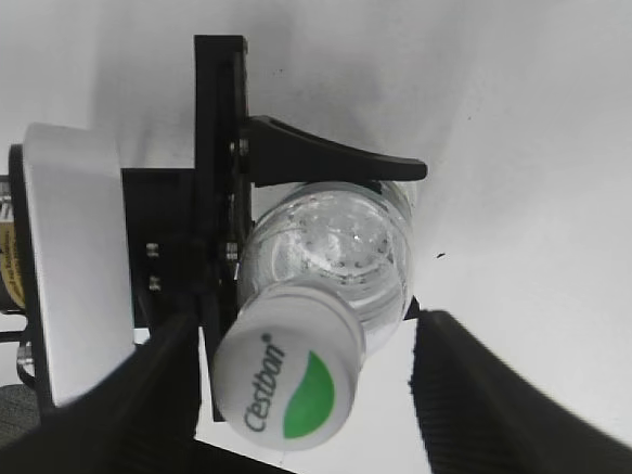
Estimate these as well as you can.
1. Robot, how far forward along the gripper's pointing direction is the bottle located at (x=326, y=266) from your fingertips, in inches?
1.7 inches more.
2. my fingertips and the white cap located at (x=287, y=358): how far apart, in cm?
I estimate 1.1 centimetres.
